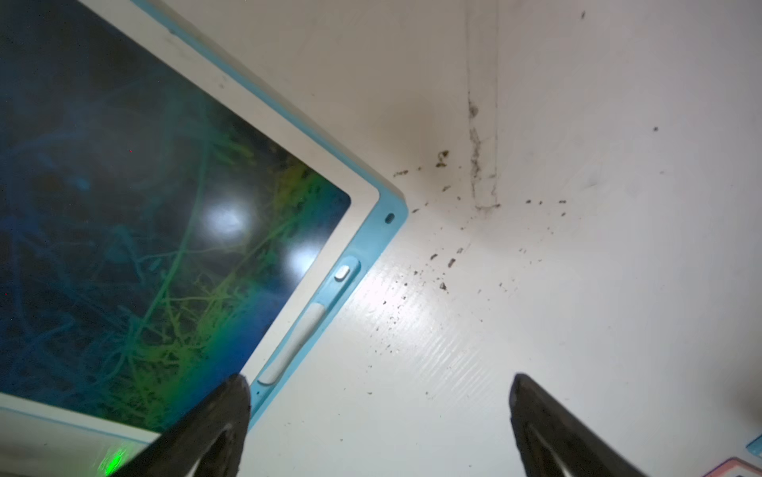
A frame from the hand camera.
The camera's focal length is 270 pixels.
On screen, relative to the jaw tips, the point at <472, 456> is lower.
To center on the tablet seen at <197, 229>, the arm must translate left.
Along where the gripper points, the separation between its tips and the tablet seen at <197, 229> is 3.7 cm.
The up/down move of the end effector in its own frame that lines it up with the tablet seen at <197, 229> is 4.1 cm up.
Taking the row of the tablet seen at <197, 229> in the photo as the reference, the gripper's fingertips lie below it.
